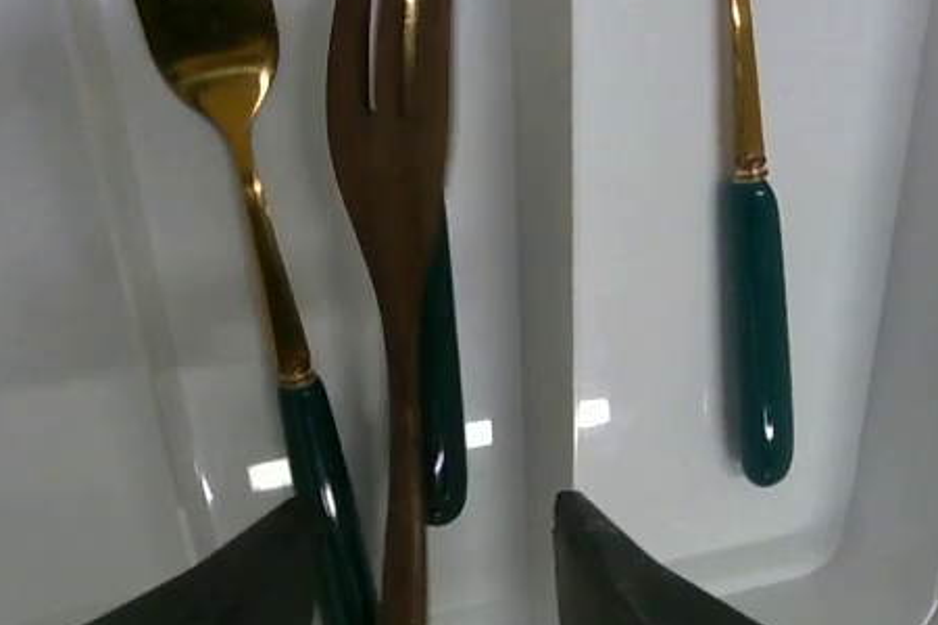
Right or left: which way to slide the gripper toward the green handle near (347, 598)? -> Left, as far as I can tell.
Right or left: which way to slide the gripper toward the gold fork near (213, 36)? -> Left, as far as I can tell.
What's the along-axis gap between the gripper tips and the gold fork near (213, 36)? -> 6.3 centimeters more.
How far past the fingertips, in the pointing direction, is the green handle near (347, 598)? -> 0.9 centimeters.
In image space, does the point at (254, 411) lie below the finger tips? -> No.
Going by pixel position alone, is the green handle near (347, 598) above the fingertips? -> No.
